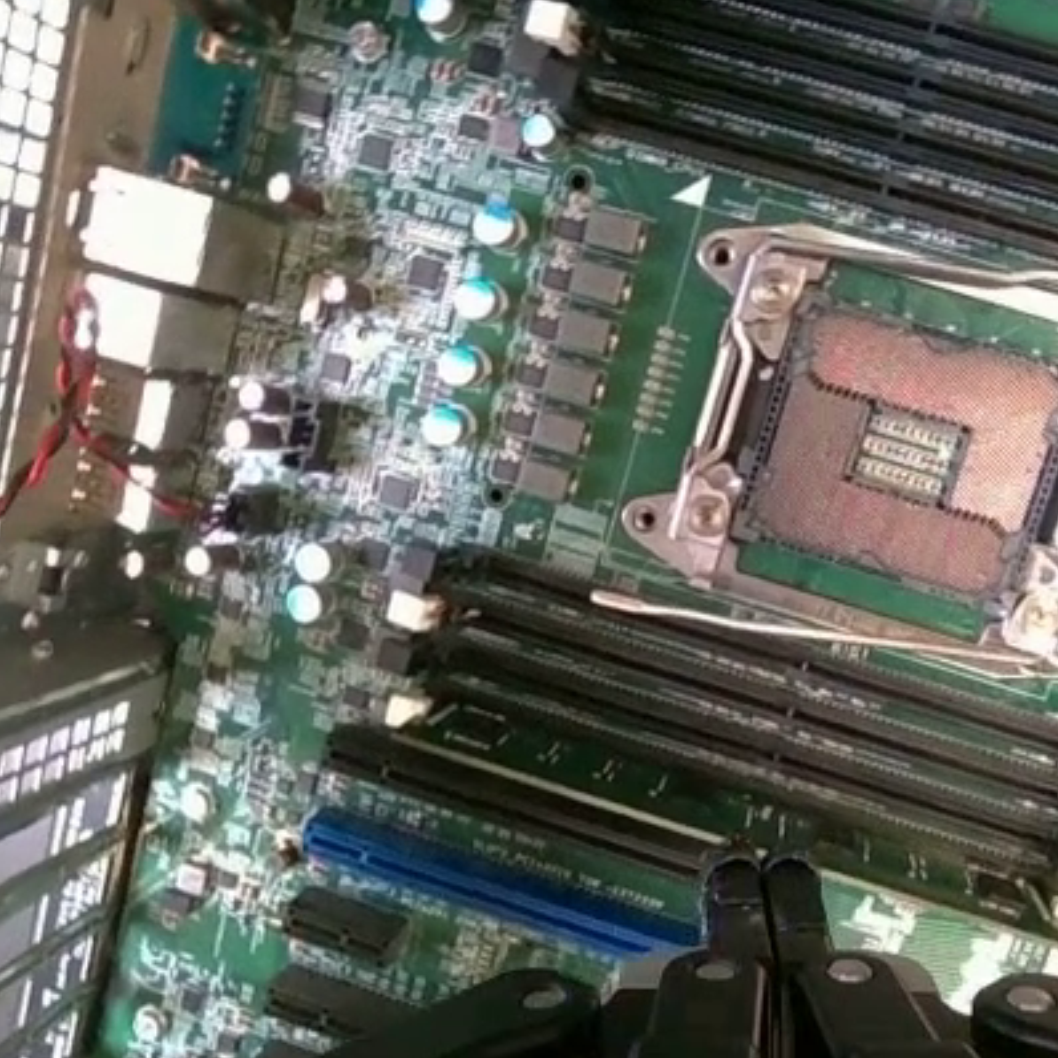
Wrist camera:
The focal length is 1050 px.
the bare CPU socket seen at column 910, row 439 how wide
Options: 0.034 m | 0.100 m | 0.019 m | 0.058 m
0.058 m
What distance separates the bare CPU socket seen at column 910, row 439 from the camera?
Options: 0.145 m | 0.211 m
0.211 m
